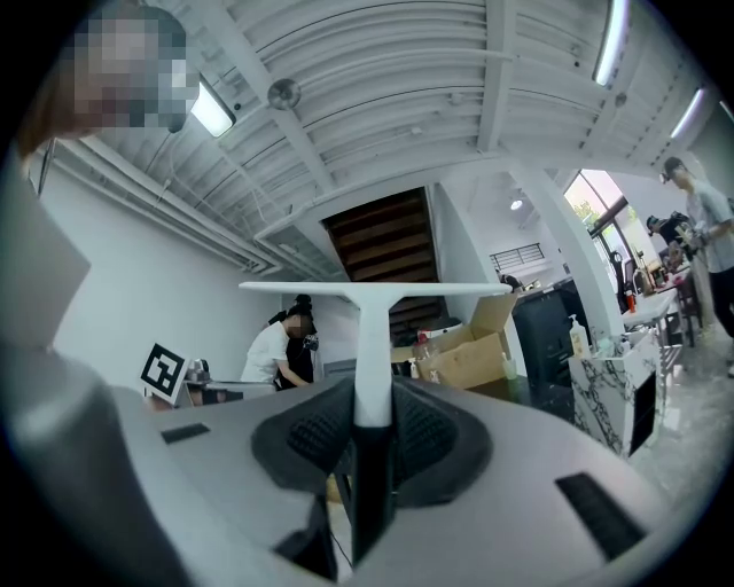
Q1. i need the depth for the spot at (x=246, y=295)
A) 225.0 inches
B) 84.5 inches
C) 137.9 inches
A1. B

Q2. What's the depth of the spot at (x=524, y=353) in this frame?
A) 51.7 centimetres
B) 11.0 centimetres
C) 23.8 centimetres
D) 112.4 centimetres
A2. D

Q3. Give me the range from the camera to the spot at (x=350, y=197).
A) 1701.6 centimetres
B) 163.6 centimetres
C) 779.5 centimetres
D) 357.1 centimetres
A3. B

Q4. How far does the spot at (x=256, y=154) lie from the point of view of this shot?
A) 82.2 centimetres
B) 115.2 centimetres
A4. B

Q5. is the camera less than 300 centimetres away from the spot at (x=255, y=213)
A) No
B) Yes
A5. B

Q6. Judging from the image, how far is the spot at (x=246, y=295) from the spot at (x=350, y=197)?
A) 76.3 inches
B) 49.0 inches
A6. A

